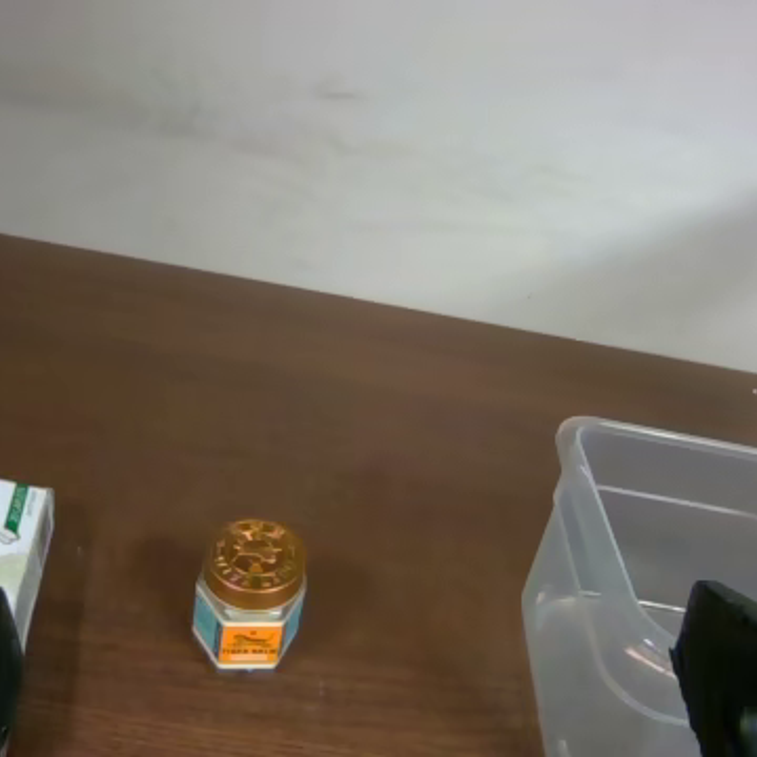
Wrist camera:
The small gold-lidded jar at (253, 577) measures 4.1cm across.
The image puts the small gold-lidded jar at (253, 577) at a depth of 25.5cm.
